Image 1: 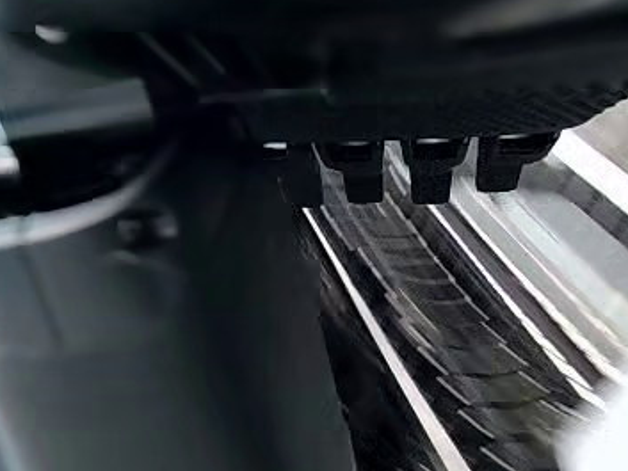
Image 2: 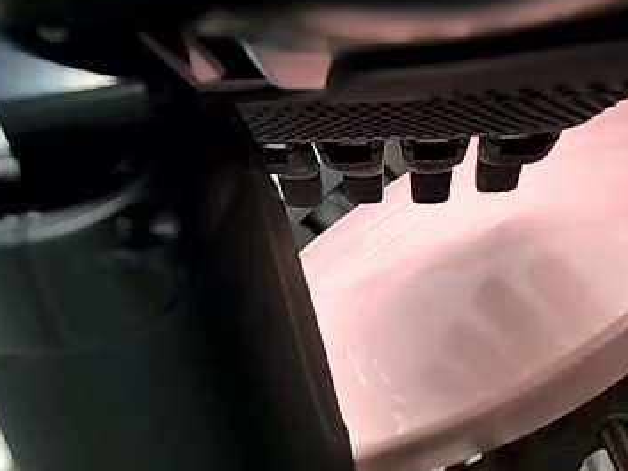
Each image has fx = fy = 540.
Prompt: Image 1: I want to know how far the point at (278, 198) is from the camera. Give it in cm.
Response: approximately 6.5 centimetres

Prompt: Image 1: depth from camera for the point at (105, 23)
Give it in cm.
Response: approximately 5.1 centimetres

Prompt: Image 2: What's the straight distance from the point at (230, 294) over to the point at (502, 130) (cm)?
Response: approximately 4.9 centimetres

